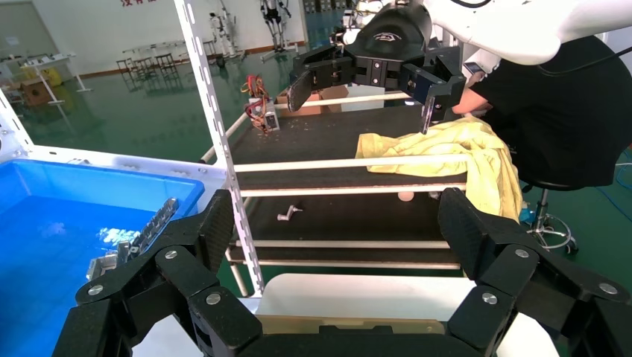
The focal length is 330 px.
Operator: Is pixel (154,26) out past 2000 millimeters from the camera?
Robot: Yes.
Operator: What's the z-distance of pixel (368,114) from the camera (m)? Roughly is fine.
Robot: 1.61 meters or so.
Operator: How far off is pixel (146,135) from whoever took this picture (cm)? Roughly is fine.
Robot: It's roughly 388 centimeters from the lens.
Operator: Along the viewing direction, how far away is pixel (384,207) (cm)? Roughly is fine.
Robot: 156 centimeters, roughly.
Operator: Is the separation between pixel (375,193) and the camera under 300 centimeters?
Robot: Yes.
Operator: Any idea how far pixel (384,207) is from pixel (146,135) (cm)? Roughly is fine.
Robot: They're about 338 centimeters apart.
